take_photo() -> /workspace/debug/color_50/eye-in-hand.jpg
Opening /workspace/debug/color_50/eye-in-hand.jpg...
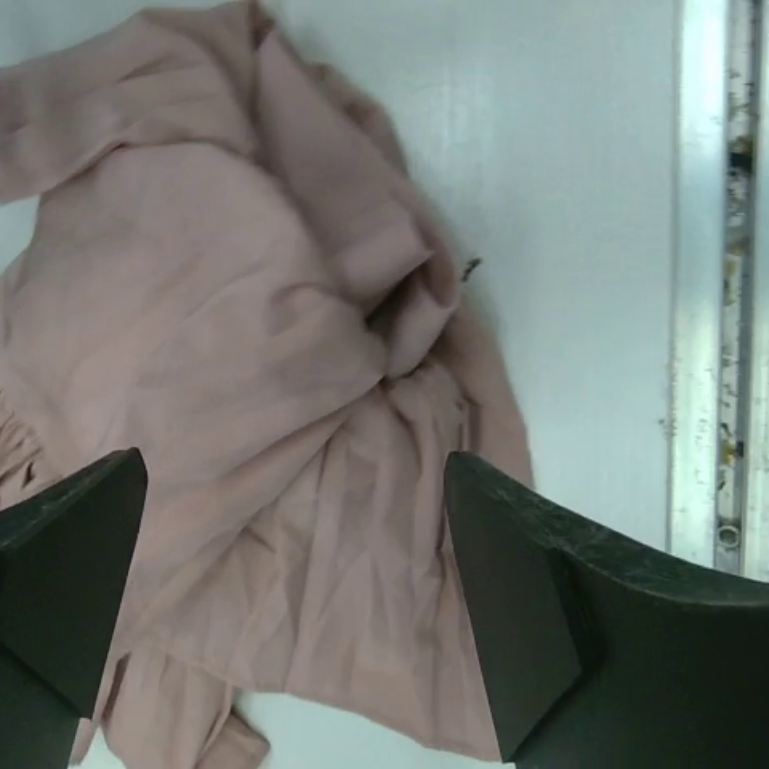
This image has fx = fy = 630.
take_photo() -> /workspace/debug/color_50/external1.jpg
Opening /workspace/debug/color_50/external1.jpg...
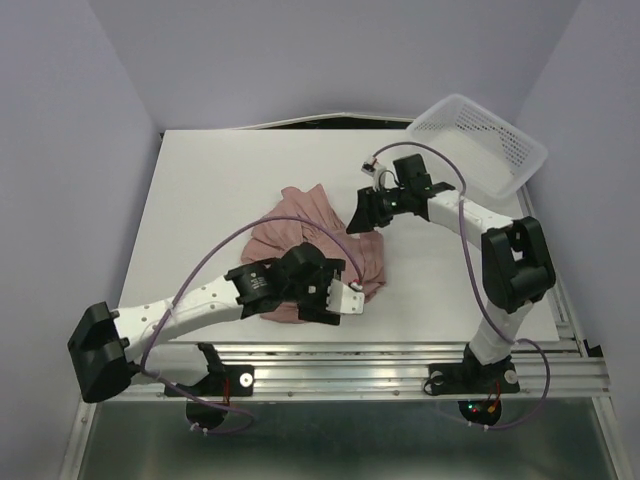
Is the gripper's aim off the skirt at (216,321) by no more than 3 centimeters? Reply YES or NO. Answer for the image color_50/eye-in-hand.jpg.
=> NO.
